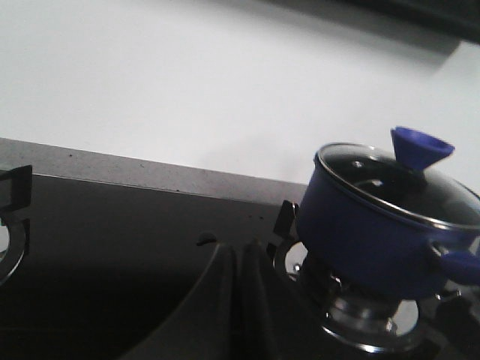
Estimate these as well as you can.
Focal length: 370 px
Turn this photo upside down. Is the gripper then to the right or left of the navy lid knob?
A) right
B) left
A)
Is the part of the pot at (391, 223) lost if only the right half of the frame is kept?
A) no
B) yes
A)
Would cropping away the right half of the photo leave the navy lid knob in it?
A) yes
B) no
B)
